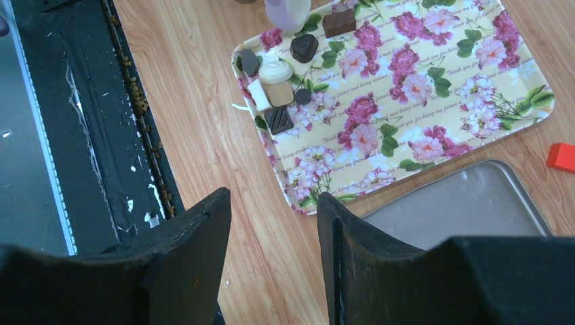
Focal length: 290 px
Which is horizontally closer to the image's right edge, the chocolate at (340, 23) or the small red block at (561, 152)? The small red block.
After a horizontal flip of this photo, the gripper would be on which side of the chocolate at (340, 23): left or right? Right.
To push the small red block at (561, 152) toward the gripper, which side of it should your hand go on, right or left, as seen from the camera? Right.
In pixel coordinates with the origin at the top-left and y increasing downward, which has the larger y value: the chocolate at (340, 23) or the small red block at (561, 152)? The small red block.
